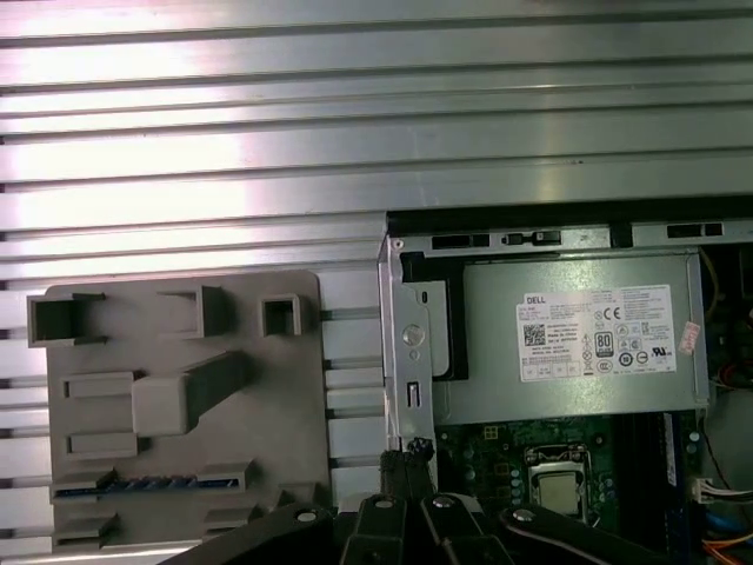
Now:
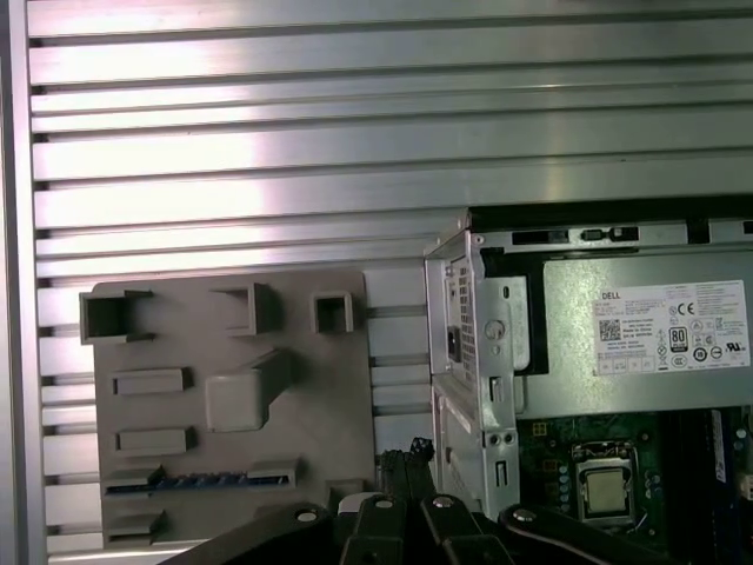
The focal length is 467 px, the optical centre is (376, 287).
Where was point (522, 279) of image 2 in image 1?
[441, 284]
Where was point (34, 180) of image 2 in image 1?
out of view
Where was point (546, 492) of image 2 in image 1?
[498, 496]
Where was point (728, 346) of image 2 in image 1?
[654, 351]
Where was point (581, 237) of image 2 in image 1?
[502, 241]
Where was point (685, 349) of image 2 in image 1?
[610, 353]
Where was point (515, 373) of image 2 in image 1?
[434, 379]
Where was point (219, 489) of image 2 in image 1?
[168, 492]
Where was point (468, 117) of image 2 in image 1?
[424, 119]
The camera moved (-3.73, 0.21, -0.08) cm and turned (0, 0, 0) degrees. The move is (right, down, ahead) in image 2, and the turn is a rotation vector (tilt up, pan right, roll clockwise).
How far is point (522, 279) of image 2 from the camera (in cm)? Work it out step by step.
In image 1: (441, 284)
Lens distortion: small
With the camera's turn undone = (441, 284) rotated by (0, 0, 0) degrees = (441, 284)
Disparity in x = 441 − 522 = -81 px
Pixels from centre = 441 − 376 = 65 px
Depth = (focal length × move right − pixels from centre × move ahead) / disparity = (467 × (-3.73) − 65 × (-0.08)) / (-81) = (-1741.91 − (-5.2)) / (-81) = -1736.71 / (-81) = 21.4 cm
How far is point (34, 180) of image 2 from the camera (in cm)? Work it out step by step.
In image 1: out of view, so can't triangulate
Depth ≈ 37.8 cm
